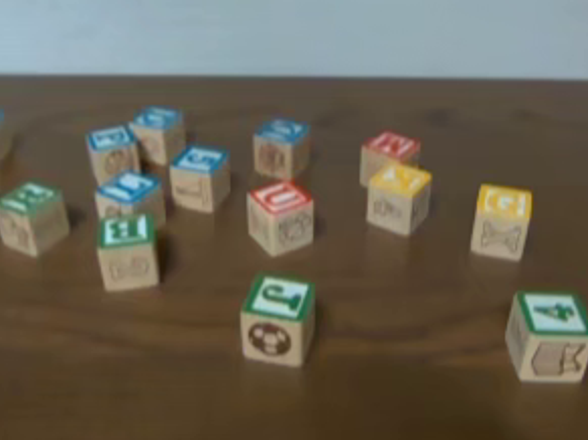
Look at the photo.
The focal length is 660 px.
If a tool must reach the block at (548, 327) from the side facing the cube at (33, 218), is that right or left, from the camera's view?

Left

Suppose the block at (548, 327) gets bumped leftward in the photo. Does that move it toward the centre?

Yes

